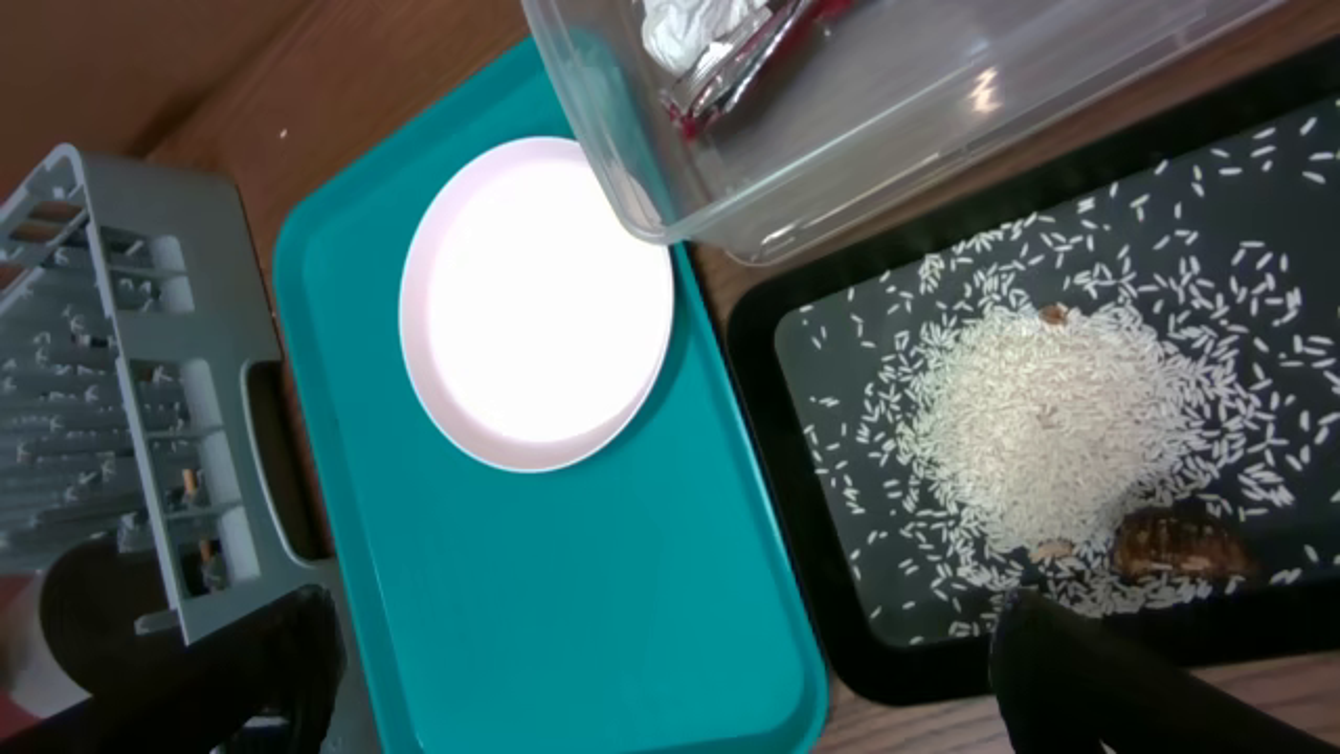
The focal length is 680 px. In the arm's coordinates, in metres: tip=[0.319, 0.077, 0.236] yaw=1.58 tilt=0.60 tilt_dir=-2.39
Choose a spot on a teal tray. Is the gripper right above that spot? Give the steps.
Teal tray: at (574, 597)
Going straight down, the gripper lands at: (885, 452)
Error right in the picture ~ -0.170 m
Error up in the picture ~ -0.093 m
Picture right, in the arm's axes = (cos(yaw), sin(yaw)) = (cos(1.58), sin(1.58)) = (-0.009, 1.000)
Picture up, in the arm's axes = (-sin(yaw), cos(yaw)) = (-1.000, -0.009)
Move = error right * picture right + error up * picture up = -0.170 * (-0.009, 1.000) + (-0.093) * (-1.000, -0.009) = (0.095, -0.169) m
Target = tip + move = (0.319, 0.077) + (0.095, -0.169) = (0.414, -0.092) m
Length of the move = sqrt(0.095**2 + (-0.169)**2) = 0.194 m
Lined up (within 0.02 m)? 0.194 >= 0.02, so no
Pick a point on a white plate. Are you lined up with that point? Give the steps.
White plate: at (537, 292)
Going straight down, the gripper lands at: (885, 452)
Error right in the picture ~ -0.196 m
Error up in the picture ~ 0.083 m
Picture right, in the arm's axes = (cos(yaw), sin(yaw)) = (cos(1.58), sin(1.58)) = (-0.009, 1.000)
Picture up, in the arm's axes = (-sin(yaw), cos(yaw)) = (-1.000, -0.009)
Move = error right * picture right + error up * picture up = -0.196 * (-0.009, 1.000) + 0.083 * (-1.000, -0.009) = (-0.081, -0.197) m
Target = tip + move = (0.319, 0.077) + (-0.081, -0.197) = (0.238, -0.120) m
Length of the move = sqrt((-0.081)**2 + (-0.197)**2) = 0.213 m
Lined up (within 0.02 m)? 0.213 >= 0.02, so no
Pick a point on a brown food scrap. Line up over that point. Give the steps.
Brown food scrap: at (1188, 545)
Going straight down, the gripper lands at: (885, 452)
Error right in the picture ~ 0.111 m
Error up in the picture ~ -0.027 m
Picture right, in the arm's axes = (cos(yaw), sin(yaw)) = (cos(1.58), sin(1.58)) = (-0.009, 1.000)
Picture up, in the arm's axes = (-sin(yaw), cos(yaw)) = (-1.000, -0.009)
Move = error right * picture right + error up * picture up = 0.111 * (-0.009, 1.000) + (-0.027) * (-1.000, -0.009) = (0.026, 0.111) m
Target = tip + move = (0.319, 0.077) + (0.026, 0.111) = (0.345, 0.188) m
Length of the move = sqrt(0.026**2 + 0.111**2) = 0.114 m
Lined up already (within 0.02 m)? 0.114 >= 0.02, so no
